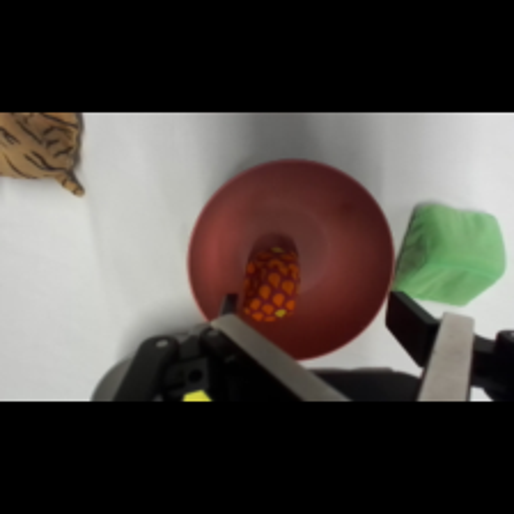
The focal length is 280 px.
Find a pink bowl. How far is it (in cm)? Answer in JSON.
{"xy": [333, 219], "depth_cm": 26.8}
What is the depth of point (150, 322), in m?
0.309
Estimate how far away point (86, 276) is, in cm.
29.7
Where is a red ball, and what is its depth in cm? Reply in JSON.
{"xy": [274, 283], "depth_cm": 25.0}
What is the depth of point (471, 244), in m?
0.250
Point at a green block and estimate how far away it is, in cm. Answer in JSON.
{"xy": [453, 253], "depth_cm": 24.1}
